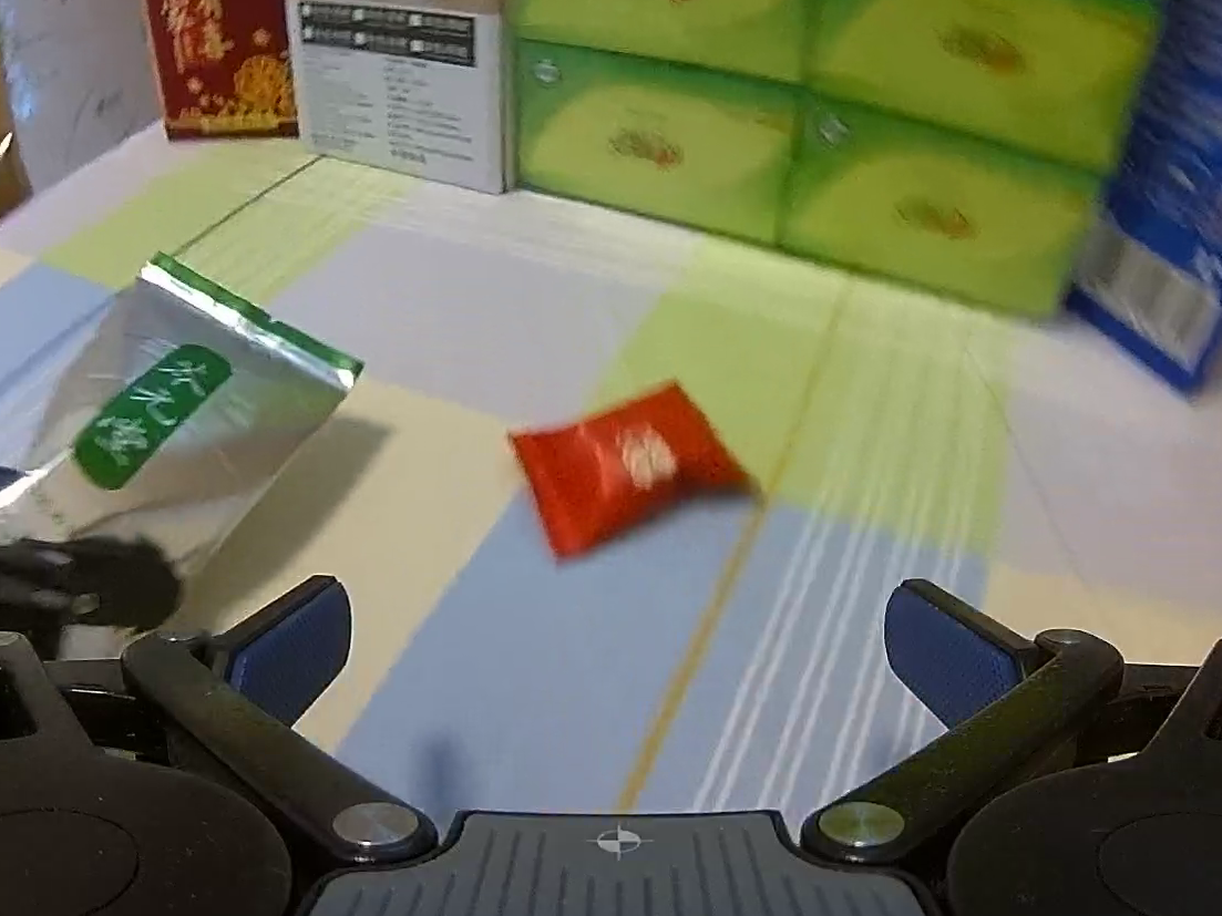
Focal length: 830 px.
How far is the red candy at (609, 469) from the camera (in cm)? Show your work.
Physical span ≈ 5.8 cm
Edge pixels: (535, 497), (711, 431)
Span in the image = √((711 - 535)² + (497 - 431)²) = 188 px
Distance = focal length × physical span / span in the image = 830 × 5.8 / 188 = 25.6 cm
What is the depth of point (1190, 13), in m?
0.248
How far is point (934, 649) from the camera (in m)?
0.114
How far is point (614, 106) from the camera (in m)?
0.359
